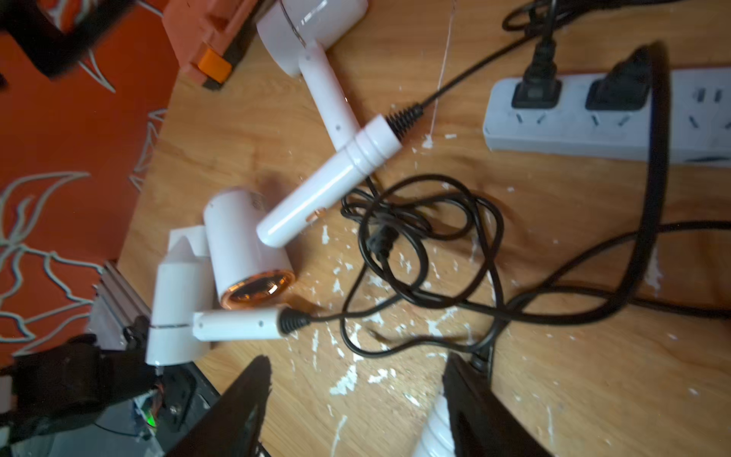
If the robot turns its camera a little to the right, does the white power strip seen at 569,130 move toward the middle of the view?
Yes
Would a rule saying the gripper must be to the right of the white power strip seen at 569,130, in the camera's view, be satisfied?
No
